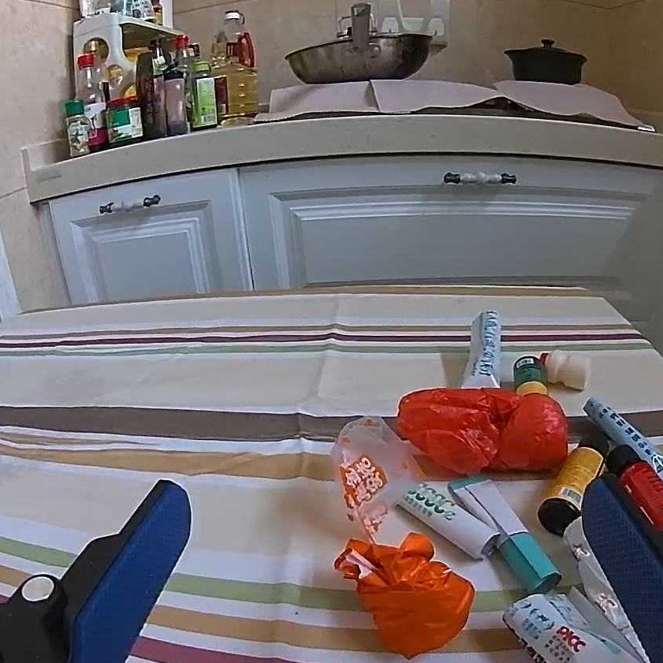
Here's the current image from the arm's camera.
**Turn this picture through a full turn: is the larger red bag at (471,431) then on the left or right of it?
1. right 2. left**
1

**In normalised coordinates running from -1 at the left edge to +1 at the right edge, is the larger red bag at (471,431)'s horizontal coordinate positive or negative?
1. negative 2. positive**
2

